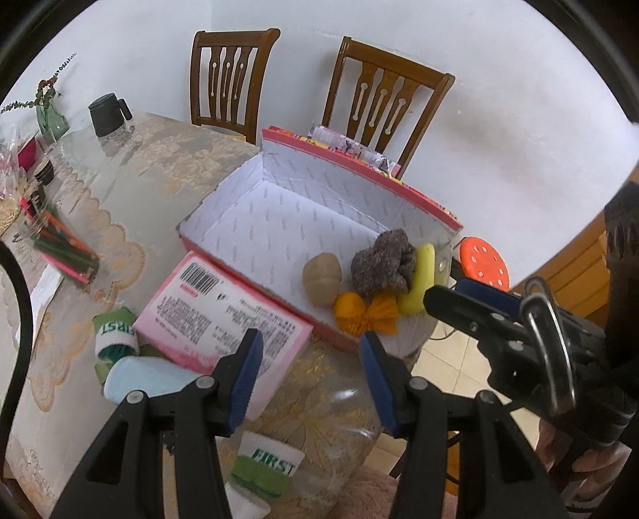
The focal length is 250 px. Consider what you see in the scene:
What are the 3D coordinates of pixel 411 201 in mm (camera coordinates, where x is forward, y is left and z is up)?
(253, -116, 81)

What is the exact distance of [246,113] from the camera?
2.569 ft

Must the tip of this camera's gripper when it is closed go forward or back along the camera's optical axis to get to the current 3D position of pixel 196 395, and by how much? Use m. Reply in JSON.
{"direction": "back", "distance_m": 0.058}

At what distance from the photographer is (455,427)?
59 mm

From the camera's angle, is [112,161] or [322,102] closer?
[112,161]

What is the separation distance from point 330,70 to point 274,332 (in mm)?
1070

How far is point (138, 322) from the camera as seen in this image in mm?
177

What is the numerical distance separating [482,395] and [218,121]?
1.185 m

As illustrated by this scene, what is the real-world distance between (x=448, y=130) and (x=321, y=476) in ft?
3.489

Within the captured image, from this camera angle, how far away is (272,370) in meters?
0.173

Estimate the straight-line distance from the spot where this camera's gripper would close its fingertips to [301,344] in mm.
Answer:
67

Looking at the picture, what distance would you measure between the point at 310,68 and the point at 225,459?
4.041 feet

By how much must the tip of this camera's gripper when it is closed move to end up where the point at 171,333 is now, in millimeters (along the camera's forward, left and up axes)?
(42, 111, -15)

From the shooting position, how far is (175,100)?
0.939 m

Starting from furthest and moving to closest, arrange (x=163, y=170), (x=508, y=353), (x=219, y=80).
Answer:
1. (x=219, y=80)
2. (x=163, y=170)
3. (x=508, y=353)

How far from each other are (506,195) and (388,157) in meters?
0.547

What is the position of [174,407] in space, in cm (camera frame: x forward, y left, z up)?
(6.6, 4.7, -4.7)

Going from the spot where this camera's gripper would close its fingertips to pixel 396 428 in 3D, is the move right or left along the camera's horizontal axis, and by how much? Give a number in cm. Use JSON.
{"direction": "right", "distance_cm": 2.7}

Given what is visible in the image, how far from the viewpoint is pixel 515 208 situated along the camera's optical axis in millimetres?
754

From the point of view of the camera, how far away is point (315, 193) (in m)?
0.330

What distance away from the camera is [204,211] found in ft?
0.882

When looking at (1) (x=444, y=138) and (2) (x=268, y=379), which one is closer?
(2) (x=268, y=379)

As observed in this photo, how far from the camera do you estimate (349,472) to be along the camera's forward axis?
18.4 centimetres

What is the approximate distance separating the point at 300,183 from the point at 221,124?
2.832 feet

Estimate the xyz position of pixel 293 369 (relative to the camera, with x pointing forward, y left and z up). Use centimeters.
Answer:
(23.2, 1.6, -9.7)

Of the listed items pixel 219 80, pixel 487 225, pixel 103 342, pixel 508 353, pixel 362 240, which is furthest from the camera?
pixel 487 225
